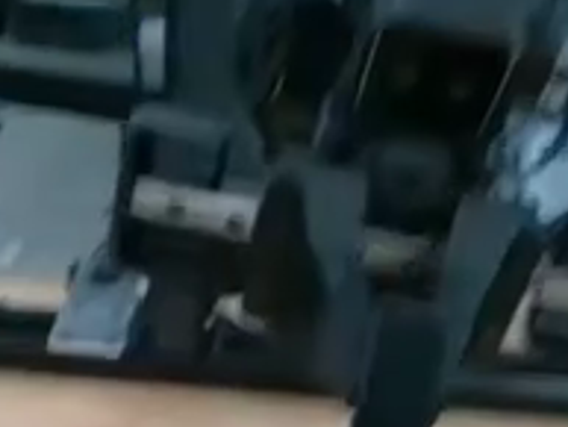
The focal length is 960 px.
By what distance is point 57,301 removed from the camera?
2.339 feet

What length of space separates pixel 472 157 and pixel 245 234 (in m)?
0.079

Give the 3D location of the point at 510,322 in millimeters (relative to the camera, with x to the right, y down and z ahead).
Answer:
(71, 35, 307)

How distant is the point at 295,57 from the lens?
417 millimetres

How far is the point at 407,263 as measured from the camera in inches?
12.46

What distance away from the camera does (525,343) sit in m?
0.337

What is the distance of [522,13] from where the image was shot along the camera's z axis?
0.317 metres

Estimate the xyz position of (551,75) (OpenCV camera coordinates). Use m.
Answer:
(0.087, -0.044, 0.328)

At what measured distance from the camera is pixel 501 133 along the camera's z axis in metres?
0.334

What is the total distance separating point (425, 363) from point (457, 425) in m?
0.440

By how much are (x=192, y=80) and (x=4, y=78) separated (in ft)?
1.810

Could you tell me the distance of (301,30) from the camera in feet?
1.348

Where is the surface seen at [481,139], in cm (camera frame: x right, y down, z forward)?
(6.4, -2.3, 32.4)

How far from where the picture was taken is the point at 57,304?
27.76 inches

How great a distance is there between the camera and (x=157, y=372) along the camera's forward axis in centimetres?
63.1

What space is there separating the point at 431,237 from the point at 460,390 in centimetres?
34.7

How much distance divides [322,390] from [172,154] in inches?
13.96

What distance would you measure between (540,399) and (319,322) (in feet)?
1.394
